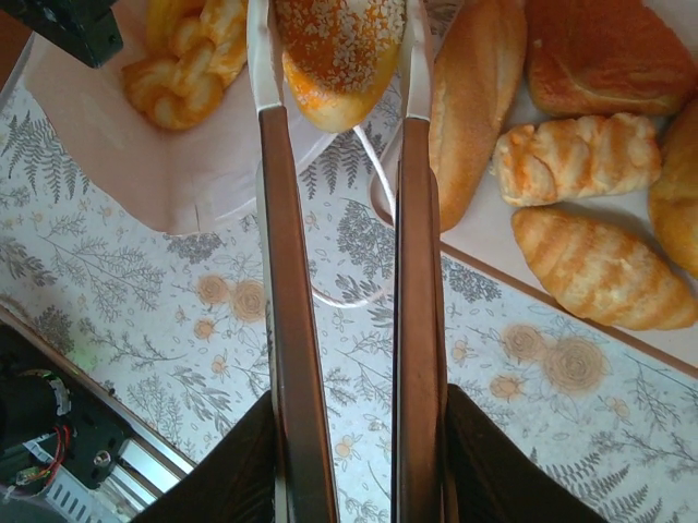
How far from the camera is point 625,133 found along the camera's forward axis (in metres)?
0.29

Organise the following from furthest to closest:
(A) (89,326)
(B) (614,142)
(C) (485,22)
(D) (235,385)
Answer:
(A) (89,326), (D) (235,385), (C) (485,22), (B) (614,142)

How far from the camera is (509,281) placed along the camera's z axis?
340 mm

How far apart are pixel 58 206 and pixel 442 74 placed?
0.41 metres

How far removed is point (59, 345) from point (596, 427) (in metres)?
0.51

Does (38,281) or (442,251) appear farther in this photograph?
(38,281)

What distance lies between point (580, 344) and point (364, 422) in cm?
18.6

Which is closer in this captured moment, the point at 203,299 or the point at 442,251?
the point at 442,251

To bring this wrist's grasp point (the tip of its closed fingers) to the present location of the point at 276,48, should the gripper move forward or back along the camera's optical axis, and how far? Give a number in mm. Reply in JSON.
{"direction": "forward", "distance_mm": 22}

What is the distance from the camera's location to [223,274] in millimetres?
403

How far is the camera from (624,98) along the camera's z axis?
0.31 metres

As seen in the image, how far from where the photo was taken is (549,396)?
333 millimetres

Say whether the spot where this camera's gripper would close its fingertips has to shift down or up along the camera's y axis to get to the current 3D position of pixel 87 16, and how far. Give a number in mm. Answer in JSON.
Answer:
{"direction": "up", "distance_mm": 110}

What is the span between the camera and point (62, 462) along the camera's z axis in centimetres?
41.7

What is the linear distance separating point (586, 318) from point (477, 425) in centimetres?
29.9

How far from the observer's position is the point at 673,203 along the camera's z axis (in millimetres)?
285

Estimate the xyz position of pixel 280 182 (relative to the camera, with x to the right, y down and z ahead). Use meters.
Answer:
(-0.015, -0.018, 0.094)

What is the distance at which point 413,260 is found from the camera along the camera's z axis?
0.09 meters

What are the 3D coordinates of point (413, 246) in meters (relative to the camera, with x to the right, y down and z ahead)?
(0.013, -0.004, 0.090)

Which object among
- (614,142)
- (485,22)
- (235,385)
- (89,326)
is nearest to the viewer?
(614,142)

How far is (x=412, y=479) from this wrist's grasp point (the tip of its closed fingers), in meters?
0.02

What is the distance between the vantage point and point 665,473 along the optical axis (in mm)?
312

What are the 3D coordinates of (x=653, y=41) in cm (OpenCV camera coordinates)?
(21.0, -15.5, 29.1)

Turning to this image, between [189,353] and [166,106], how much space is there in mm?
226

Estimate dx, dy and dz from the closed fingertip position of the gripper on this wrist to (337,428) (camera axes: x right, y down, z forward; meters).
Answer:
(-0.013, 0.111, 0.275)

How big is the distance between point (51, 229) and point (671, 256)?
0.57m

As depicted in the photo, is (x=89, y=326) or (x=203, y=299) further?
(x=89, y=326)
